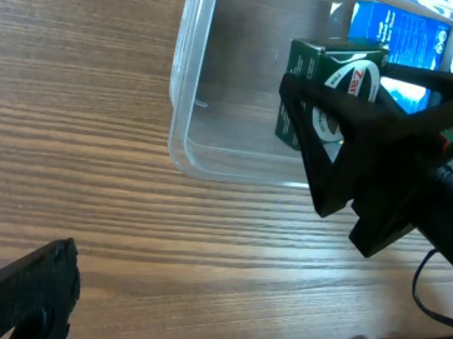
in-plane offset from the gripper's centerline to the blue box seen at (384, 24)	Right: 8.0 centimetres, then up: 0.2 centimetres.
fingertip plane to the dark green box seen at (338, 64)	15.0 centimetres.
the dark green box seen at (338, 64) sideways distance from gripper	Right: 3.6 centimetres.
